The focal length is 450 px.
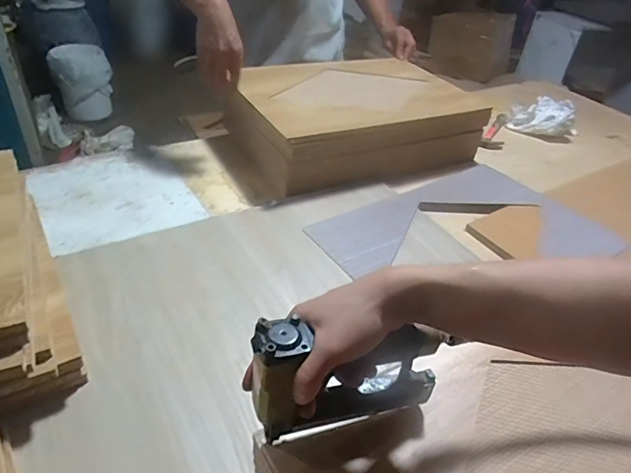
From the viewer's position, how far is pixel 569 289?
328 mm

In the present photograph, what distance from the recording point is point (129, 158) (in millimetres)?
1039

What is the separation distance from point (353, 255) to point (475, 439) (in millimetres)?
430

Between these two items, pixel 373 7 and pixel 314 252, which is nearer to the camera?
pixel 314 252

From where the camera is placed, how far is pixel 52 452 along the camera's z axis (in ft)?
1.709

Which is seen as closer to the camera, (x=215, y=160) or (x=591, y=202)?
(x=215, y=160)

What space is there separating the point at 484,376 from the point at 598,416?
0.431ft

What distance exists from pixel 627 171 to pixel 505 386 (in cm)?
122.2

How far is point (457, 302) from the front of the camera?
0.357m

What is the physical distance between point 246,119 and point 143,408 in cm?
69.2

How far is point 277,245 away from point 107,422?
1.330ft

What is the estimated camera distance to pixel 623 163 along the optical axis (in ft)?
4.710

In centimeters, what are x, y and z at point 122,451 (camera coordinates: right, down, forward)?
(-22.7, 25.4, 53.2)

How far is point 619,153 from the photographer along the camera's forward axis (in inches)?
58.68

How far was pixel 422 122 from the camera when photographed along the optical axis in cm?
108.0

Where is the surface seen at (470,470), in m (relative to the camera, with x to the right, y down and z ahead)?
(0.155, 0.234, 0.453)

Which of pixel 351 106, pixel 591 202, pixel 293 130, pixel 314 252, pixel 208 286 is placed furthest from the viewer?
pixel 591 202

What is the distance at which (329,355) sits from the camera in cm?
34.7

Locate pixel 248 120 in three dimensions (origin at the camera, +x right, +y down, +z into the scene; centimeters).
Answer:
(-15.4, -26.9, 104.4)

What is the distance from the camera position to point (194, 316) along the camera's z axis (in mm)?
691

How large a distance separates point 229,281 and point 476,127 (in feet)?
2.693

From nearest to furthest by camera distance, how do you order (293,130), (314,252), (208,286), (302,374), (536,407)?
(302,374) → (536,407) → (208,286) → (314,252) → (293,130)

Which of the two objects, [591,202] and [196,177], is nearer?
[196,177]
